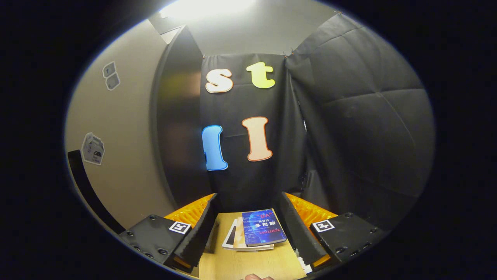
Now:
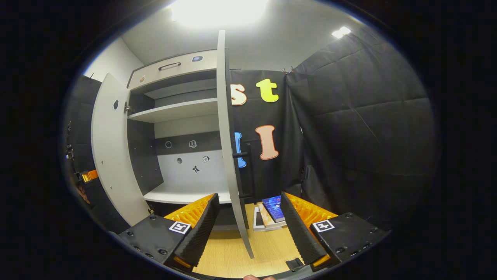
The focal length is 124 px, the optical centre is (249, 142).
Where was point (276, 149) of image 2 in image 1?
[269, 148]
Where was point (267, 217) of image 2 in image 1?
[241, 237]
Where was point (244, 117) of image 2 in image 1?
[228, 107]
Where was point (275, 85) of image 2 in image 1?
[270, 69]
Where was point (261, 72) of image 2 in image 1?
[254, 55]
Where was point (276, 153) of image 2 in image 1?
[269, 153]
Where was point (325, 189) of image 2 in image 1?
[329, 205]
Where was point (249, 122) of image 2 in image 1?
[234, 113]
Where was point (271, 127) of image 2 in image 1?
[264, 120]
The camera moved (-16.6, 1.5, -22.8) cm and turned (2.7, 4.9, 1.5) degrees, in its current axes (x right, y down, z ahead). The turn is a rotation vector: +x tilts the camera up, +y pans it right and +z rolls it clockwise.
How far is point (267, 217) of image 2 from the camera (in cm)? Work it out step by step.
Same point in image 1: (241, 237)
Lens distortion: too large to triangulate
Depth by eye ~ 61.0 cm
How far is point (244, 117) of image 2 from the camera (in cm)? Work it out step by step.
Same point in image 1: (228, 107)
Lens distortion: too large to triangulate
Depth by eye ~ 99.5 cm
